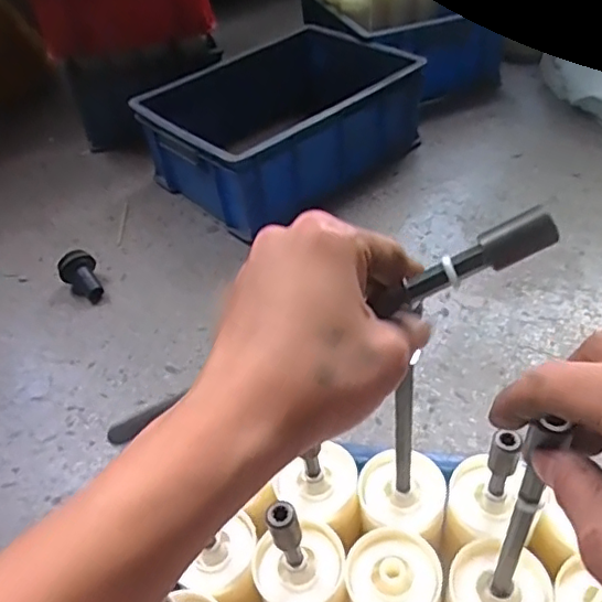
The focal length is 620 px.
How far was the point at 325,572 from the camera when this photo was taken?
402 mm

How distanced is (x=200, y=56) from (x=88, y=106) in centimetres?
23.1

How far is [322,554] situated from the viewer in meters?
0.41

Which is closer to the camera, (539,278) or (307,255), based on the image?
(307,255)

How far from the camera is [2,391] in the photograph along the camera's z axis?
753mm

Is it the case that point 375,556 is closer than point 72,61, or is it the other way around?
point 375,556

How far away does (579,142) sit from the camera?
1030 millimetres

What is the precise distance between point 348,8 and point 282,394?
1189 millimetres

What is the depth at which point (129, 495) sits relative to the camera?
0.624ft

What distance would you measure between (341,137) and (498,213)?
26.5 centimetres

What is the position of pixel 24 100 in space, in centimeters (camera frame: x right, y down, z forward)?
(-56.2, -40.7, 125.6)

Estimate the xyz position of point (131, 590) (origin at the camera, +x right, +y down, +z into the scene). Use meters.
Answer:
(-0.051, 0.087, 0.186)

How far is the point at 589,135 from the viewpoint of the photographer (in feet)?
3.43

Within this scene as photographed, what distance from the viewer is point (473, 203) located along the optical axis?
3.126 ft

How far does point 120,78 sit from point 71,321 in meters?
0.56

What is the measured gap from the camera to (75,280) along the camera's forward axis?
892 mm

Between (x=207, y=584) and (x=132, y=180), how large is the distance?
85.7cm

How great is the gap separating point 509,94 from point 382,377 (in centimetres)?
112.6

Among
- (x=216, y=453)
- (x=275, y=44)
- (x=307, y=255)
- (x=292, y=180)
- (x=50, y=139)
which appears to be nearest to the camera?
(x=216, y=453)

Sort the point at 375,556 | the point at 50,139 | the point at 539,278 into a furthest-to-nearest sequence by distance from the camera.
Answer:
the point at 50,139
the point at 539,278
the point at 375,556

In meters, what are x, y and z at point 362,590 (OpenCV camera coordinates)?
(0.039, 0.184, 0.394)

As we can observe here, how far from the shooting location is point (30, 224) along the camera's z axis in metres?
1.07

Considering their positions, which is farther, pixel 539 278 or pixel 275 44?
pixel 275 44
